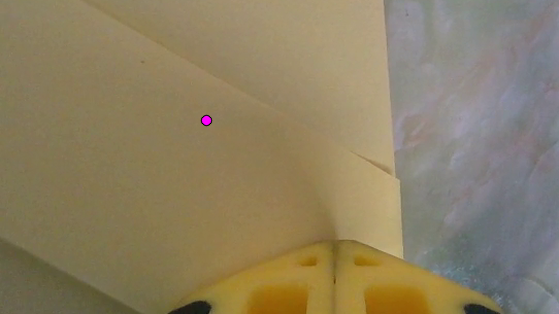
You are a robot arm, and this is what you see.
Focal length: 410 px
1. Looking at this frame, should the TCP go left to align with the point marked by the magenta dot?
Yes
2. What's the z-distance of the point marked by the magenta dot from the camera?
6.5 centimetres
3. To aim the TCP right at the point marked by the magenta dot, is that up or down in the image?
Up
